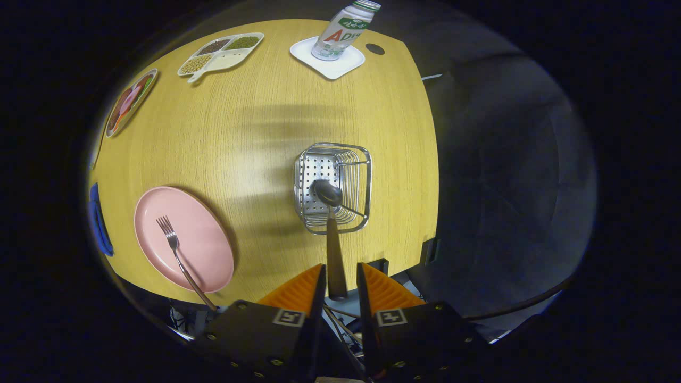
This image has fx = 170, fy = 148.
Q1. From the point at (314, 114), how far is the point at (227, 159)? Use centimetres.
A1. 16.2 cm

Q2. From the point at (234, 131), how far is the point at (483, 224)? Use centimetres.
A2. 95.1 cm

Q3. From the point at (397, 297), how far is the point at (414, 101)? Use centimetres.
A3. 44.7 cm

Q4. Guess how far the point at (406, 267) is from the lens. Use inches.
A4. 16.3 in

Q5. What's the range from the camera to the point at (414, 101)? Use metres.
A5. 0.341 m

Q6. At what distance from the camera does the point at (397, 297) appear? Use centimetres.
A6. 8.5 cm

